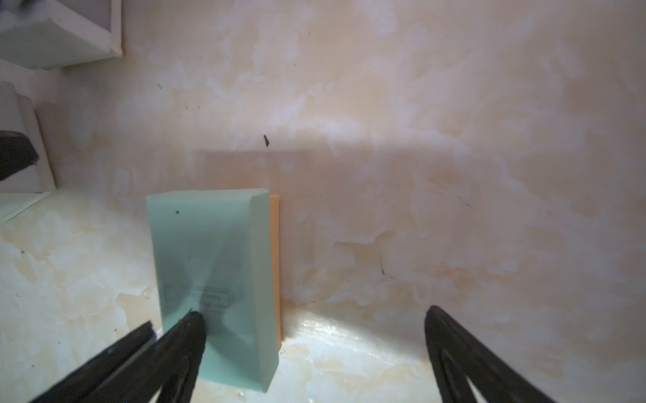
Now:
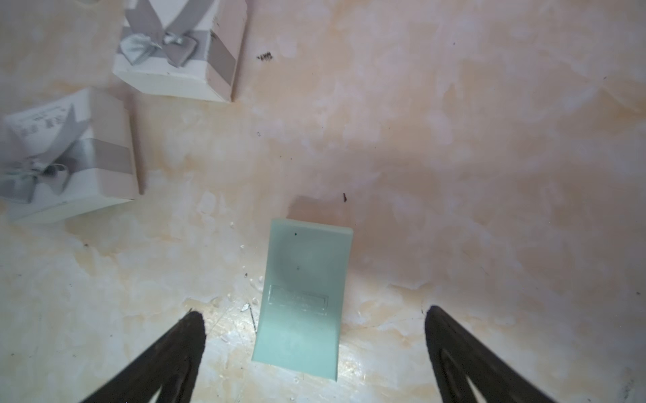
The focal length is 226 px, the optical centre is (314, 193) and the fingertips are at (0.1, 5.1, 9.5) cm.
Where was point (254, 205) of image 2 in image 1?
[167, 173]
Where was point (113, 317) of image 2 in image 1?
[57, 322]
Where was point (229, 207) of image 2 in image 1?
[143, 181]
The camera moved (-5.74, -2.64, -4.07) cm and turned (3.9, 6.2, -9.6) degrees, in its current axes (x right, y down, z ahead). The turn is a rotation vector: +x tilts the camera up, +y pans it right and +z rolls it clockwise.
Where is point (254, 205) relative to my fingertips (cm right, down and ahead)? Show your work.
In image 1: (167, 173)
Lens distortion: small
With the camera's turn undone = (167, 173) rotated by (-3.9, -6.2, 9.6) degrees = (136, 159)
Disparity in x = 136 - 254 = -118 px
Pixels from centre = 136 - 314 = -178 px
Depth = (focal length * move right - pixels from centre * move ahead) / disparity = (226 * (-5.74) - (-178) * (-4.07)) / (-118) = (-1297.24 - 724.46) / (-118) = -2021.7 / (-118) = 17.1 cm
Right of the camera = (x - centre x) * depth / focal length = (254 - 314) * 17.1 / 226 = -4.5 cm
Down from the camera = (y - centre y) * depth / focal length = (205 - 193) * 17.1 / 226 = 0.9 cm
From the fingertips = (right, down, depth) - fingertips = (-4.5, 0.9, 17.1) - (0.1, 5.1, 9.5) = (-4.6, -4.2, 7.6) cm
Would closing now pinch that exact spot? no
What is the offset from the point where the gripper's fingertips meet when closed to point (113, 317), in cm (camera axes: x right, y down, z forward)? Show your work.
In image 1: (57, 322)
Lens distortion: small
With the camera's turn undone = (57, 322) rotated by (-3.9, -6.2, 9.6) degrees = (-45, 309)
Disparity in x = -45 - 113 = -158 px
Pixels from centre = -45 - 314 = -359 px
Depth = (focal length * move right - pixels from centre * move ahead) / disparity = (226 * (-5.74) - (-359) * (-4.07)) / (-158) = (-1297.24 - 1461.13) / (-158) = -2758.37 / (-158) = 17.5 cm
Right of the camera ~ -15.6 cm
Down from the camera ~ 9.0 cm
From the fingertips = (right, down, depth) - fingertips = (-15.6, 9.0, 17.5) - (0.1, 5.1, 9.5) = (-15.7, 3.9, 8.0) cm
Would closing now pinch that exact spot? no
